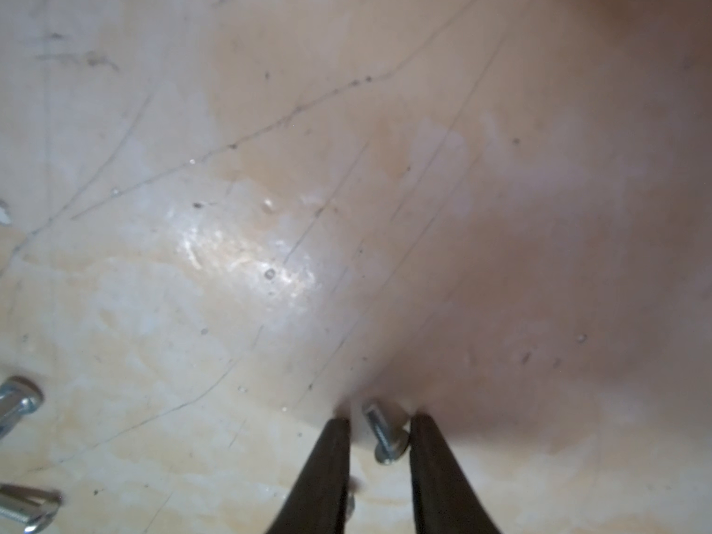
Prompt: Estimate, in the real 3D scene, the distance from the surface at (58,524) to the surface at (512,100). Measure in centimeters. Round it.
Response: That's roughly 21 cm.

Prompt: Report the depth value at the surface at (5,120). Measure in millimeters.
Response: Close to 75 mm.

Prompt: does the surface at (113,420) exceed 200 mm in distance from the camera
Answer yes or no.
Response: no

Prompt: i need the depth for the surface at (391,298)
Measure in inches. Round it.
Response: 3 in.

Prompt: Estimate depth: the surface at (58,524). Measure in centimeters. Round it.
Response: Roughly 13 cm from the viewpoint.

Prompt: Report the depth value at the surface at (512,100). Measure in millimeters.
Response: It's 62 mm away.

